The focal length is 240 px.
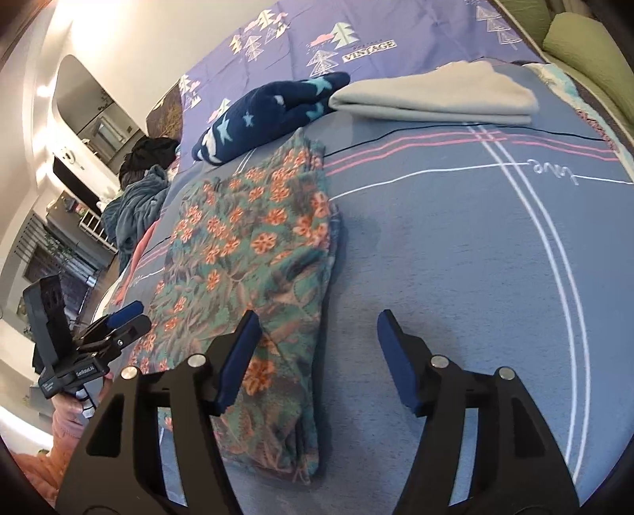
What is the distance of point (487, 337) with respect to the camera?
94 mm

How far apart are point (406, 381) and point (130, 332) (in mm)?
220

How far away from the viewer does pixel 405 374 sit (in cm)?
7.4

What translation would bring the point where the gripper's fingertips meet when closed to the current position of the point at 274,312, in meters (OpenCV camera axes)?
(-0.025, -0.003, 0.001)

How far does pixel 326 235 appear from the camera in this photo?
0.16m

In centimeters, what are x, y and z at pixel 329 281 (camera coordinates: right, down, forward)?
(0.8, 1.9, 15.6)

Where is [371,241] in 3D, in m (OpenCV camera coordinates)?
(0.035, -0.006, 0.157)

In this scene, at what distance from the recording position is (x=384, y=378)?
0.11 meters

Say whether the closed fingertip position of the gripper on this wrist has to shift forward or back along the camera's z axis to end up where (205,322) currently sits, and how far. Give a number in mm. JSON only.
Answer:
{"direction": "forward", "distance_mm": 22}

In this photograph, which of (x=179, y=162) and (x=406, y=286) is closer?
(x=406, y=286)

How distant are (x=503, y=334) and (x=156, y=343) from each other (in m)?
0.24

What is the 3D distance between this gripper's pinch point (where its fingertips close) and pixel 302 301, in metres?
0.01

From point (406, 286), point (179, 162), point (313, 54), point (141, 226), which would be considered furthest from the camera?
point (179, 162)

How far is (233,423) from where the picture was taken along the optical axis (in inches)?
3.69

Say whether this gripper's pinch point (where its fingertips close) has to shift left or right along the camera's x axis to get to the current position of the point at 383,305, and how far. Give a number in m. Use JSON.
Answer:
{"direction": "right", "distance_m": 0.035}

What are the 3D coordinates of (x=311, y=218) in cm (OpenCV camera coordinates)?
(-0.4, -2.3, 17.0)

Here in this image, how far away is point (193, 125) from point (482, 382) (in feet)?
4.39

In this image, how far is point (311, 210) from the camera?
0.573 ft

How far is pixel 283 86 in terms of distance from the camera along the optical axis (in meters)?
0.29

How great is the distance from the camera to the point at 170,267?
24.9cm

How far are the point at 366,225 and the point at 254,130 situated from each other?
0.26 meters

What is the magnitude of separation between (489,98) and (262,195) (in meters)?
0.25

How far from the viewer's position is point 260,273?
0.15m

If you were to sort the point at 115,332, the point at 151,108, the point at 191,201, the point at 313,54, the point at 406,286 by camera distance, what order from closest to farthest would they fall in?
the point at 406,286, the point at 115,332, the point at 191,201, the point at 313,54, the point at 151,108

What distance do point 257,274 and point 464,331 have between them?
4.91 inches

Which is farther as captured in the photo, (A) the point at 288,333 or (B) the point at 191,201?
(B) the point at 191,201

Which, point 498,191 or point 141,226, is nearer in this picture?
point 498,191
